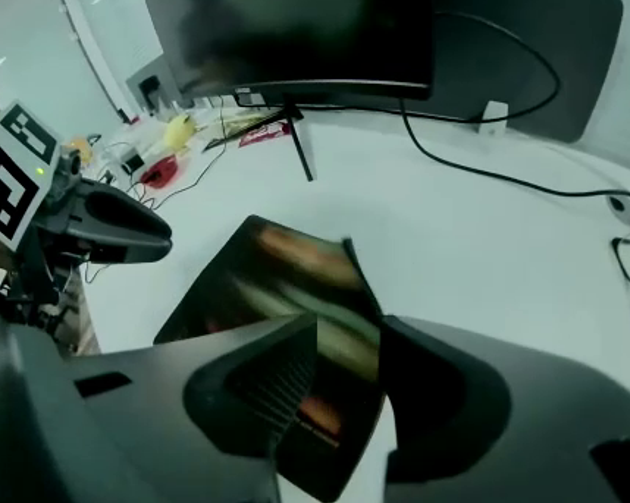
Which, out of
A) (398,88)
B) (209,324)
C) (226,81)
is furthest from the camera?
(226,81)

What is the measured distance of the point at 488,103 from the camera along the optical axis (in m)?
0.226

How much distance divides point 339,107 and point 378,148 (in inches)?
7.03

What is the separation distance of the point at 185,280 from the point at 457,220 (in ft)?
1.144

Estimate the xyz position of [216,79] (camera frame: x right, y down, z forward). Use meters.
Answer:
(-0.202, -0.319, 0.336)

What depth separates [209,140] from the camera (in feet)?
1.535

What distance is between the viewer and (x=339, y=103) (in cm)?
39.2

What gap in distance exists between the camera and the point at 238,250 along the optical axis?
286 mm

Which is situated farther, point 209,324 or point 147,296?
point 147,296

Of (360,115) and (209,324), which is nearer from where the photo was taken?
(209,324)

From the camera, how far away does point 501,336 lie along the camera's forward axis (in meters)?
0.154

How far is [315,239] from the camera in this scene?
0.855ft

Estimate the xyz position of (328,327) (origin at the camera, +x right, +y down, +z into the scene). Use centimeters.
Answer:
(1.1, 7.2, 20.7)

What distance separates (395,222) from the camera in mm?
241

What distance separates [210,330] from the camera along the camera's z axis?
23.9 cm

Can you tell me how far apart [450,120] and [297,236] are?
0.326 m

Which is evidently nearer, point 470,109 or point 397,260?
point 397,260

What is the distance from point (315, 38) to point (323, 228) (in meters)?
0.227

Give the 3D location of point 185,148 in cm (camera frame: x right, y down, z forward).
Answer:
(-34.2, -25.1, 50.0)

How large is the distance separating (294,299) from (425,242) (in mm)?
150

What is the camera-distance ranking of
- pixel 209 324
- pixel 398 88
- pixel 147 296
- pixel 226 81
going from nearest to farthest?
1. pixel 398 88
2. pixel 209 324
3. pixel 147 296
4. pixel 226 81

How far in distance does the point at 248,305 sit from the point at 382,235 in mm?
165

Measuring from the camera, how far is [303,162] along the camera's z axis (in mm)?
328
